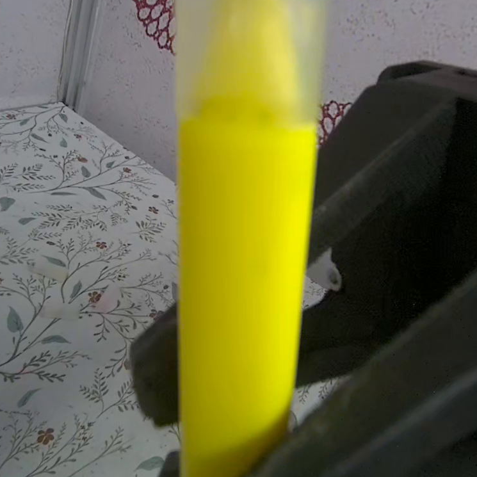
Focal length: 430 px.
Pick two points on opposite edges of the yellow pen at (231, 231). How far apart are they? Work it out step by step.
Physical size: about 1.6 cm
Opposite edges: (179, 231), (308, 231)
Size in pixels = 308 - 179 = 129 px
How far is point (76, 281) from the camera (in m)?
0.514
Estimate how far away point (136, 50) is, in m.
0.800
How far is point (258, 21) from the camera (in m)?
0.046
